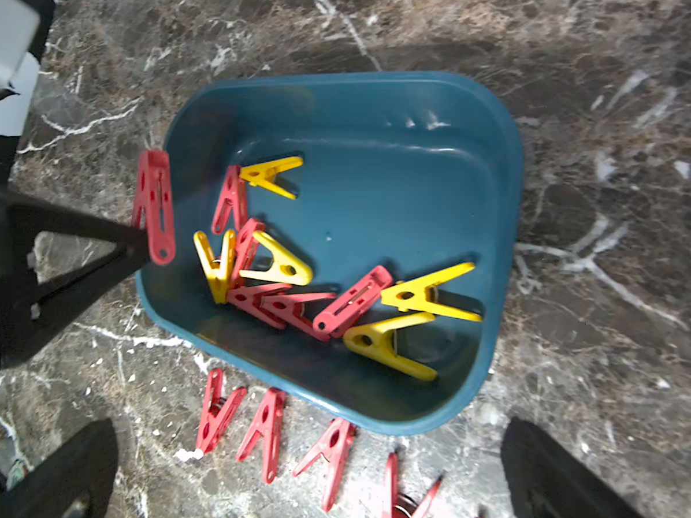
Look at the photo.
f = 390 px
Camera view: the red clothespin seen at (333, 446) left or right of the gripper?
Right.
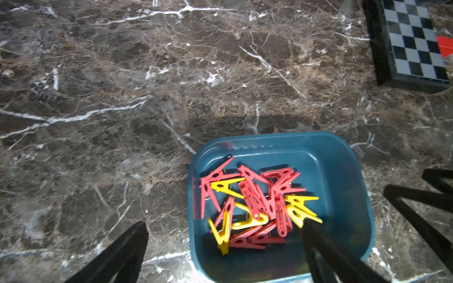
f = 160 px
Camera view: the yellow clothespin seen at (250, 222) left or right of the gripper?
Right.
